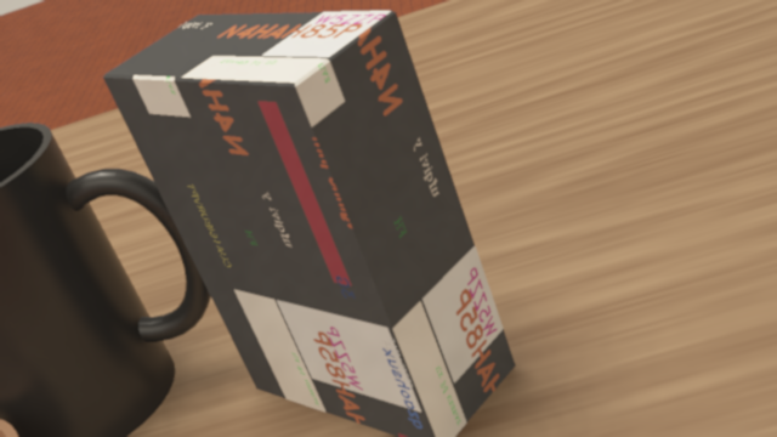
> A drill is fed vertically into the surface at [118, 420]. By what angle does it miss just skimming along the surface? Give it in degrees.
0°
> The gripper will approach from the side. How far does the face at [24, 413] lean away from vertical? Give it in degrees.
0°
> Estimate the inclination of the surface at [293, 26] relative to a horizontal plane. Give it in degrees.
0°
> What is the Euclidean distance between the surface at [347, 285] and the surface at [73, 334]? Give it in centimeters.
12.0 cm
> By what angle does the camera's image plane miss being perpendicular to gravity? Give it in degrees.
62°
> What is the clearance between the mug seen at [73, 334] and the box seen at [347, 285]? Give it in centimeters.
1.2 cm
